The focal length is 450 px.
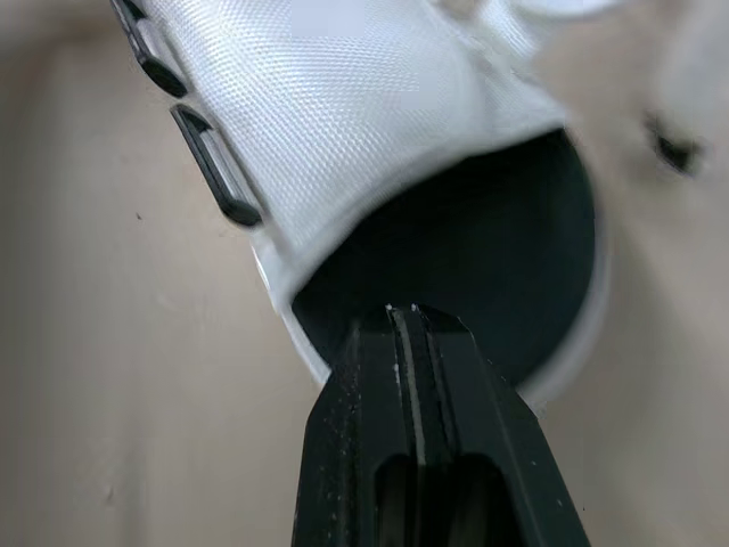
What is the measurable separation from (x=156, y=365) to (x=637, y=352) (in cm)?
12.7

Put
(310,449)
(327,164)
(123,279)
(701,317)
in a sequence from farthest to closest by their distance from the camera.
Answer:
(123,279) > (701,317) > (327,164) > (310,449)

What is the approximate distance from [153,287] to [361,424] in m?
0.106

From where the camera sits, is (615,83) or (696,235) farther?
(615,83)

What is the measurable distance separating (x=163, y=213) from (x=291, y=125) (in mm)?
85

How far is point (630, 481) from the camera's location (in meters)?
0.096

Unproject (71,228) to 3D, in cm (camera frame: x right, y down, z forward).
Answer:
(-10.5, -1.6, 15.6)

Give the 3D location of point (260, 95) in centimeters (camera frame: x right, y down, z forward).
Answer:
(-2.2, -3.8, 9.3)

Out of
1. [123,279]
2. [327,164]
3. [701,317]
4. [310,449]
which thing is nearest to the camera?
[310,449]

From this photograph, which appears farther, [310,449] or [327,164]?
[327,164]

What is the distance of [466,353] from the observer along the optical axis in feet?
0.225

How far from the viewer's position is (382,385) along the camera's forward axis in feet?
0.210

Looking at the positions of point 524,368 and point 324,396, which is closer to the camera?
point 324,396

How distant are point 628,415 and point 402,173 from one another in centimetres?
7.6

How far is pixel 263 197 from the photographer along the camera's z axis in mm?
95

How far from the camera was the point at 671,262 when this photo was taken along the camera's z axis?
12.0 cm

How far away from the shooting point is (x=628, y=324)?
0.111m

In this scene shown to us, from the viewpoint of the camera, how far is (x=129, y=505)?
106 millimetres

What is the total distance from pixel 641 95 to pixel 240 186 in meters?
0.145

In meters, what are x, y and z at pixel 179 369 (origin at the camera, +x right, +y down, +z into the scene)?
(-0.052, 0.027, 0.124)

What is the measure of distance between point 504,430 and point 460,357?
0.50 inches

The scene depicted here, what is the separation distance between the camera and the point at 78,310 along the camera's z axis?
13.8 cm

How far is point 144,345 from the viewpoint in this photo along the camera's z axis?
0.129 m
